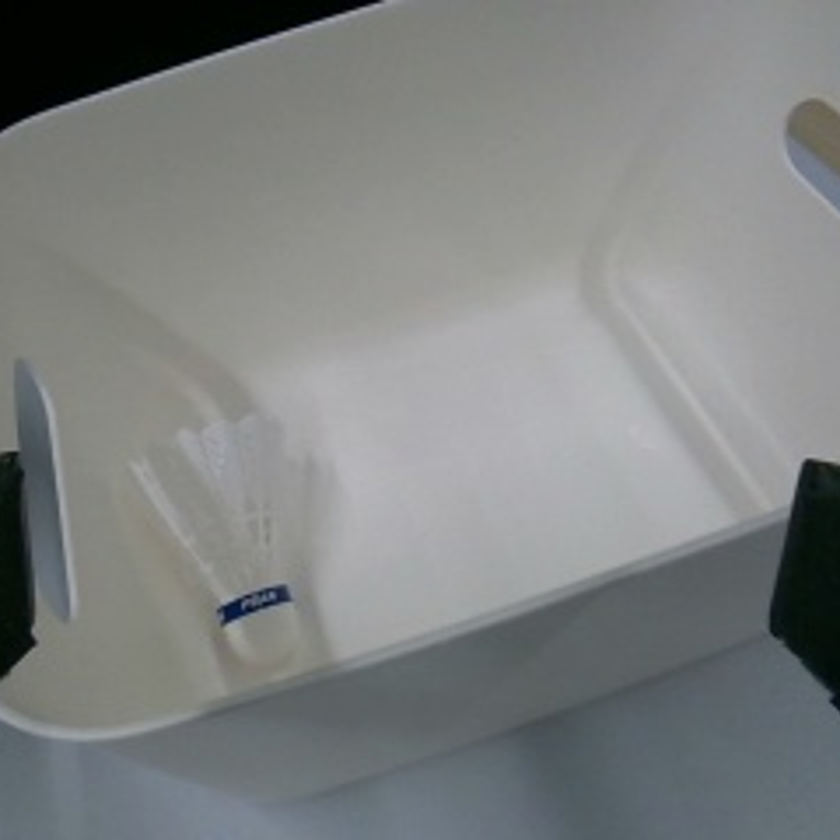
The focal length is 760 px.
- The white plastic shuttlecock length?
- 3.6 inches
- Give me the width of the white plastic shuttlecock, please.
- 1.8 inches
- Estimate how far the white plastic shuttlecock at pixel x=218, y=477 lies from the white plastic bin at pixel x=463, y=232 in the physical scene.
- 5.5 inches
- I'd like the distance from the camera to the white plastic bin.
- 12.2 inches
